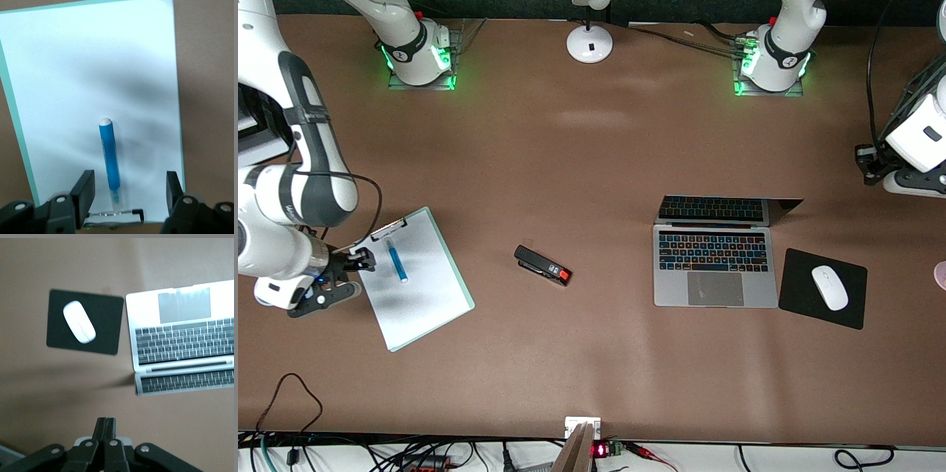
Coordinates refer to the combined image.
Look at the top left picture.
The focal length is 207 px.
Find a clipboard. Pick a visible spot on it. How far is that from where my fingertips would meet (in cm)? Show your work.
Where the fingertips would meet: pixel (131, 182), depth ≈ 16.4 cm
Clipboard: pixel (53, 64), depth ≈ 25.5 cm
Forward = object depth − fingertip depth = 25.5 − 16.4 = 9.1 cm
Right of the fingertips ≈ -10.3 cm
Down from the fingertips ≈ -11.3 cm
Straight-line distance = √(forward² + right² + down²) = √(9.1² + (-10.3)² + (-11.3)²) = 17.8 cm
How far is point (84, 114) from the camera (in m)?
0.268
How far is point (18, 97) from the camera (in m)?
0.266
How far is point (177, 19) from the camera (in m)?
0.240
